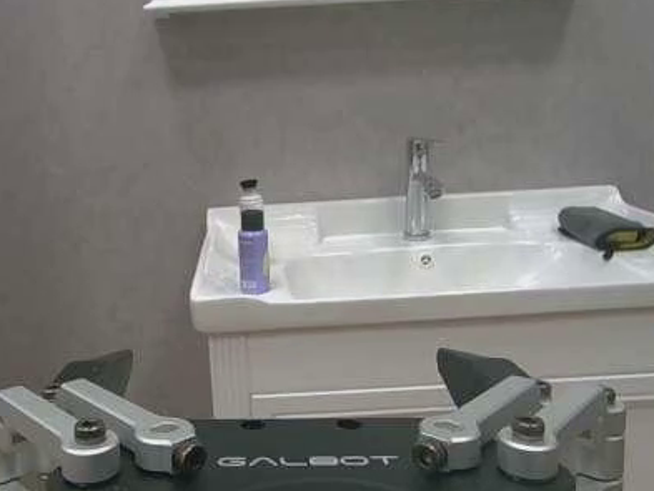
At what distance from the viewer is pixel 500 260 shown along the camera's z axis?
1199mm

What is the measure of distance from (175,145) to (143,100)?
0.100m

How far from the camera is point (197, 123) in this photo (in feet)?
3.874

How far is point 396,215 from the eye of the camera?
4.145ft

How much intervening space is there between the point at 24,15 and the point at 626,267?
1.074 metres

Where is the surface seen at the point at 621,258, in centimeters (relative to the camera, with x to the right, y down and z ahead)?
(46.0, 1.9, 108.4)

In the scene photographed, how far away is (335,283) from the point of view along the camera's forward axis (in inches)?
45.11

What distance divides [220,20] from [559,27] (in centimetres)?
62.2

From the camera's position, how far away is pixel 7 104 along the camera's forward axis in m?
1.104

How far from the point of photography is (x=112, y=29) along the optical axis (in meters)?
1.101

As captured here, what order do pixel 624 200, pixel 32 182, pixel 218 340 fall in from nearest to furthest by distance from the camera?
pixel 218 340 → pixel 32 182 → pixel 624 200

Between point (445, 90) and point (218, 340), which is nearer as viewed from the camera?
point (218, 340)

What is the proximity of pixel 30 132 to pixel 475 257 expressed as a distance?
0.834 meters

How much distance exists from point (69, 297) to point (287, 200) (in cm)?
46.9

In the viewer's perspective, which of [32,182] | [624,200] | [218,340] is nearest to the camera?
[218,340]

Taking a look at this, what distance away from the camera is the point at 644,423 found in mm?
935

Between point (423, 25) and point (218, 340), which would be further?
point (423, 25)

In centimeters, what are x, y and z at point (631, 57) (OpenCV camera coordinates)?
(56.5, -35.3, 126.6)

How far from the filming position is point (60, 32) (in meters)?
1.084

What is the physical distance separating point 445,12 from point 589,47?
0.284 m

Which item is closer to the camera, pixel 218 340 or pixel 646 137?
pixel 218 340

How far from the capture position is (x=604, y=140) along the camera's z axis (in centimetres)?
130.9

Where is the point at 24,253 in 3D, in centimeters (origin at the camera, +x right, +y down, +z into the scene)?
(-58.2, 1.7, 119.7)
